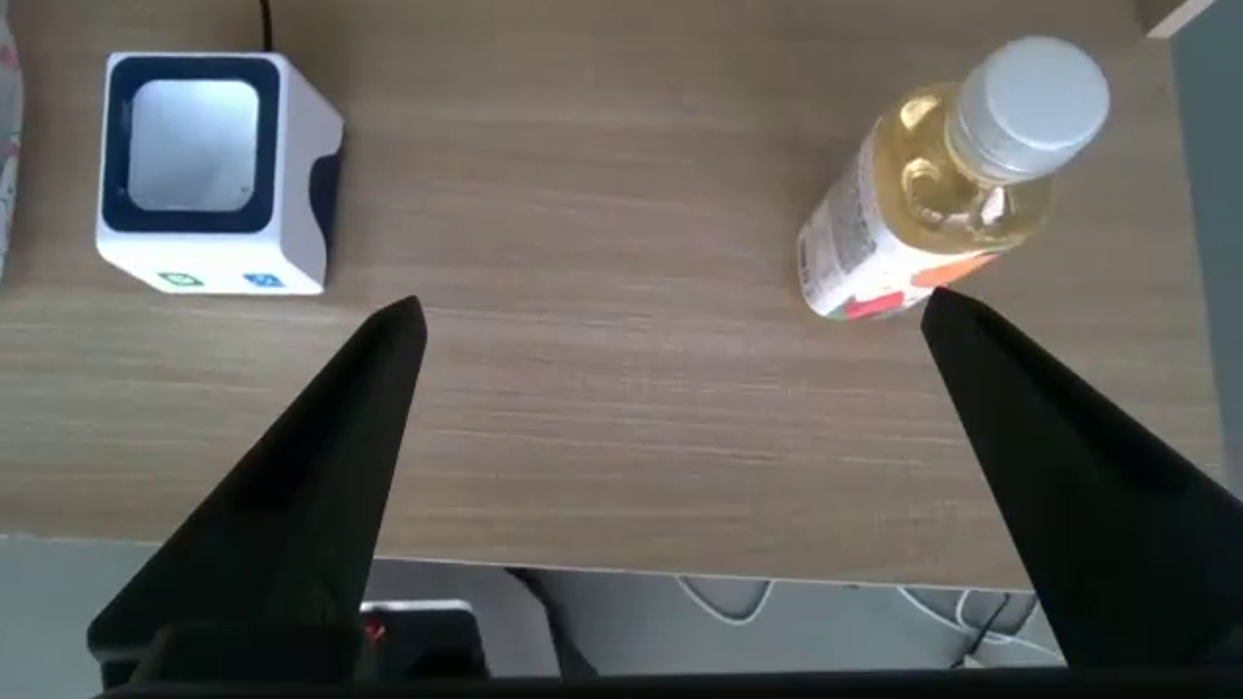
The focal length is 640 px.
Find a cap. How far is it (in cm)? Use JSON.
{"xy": [1034, 94], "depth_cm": 20.9}
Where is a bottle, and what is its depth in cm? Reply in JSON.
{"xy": [935, 202], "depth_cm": 24.3}
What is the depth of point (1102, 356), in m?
0.38
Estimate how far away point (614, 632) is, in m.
1.04
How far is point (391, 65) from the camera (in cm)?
41.2
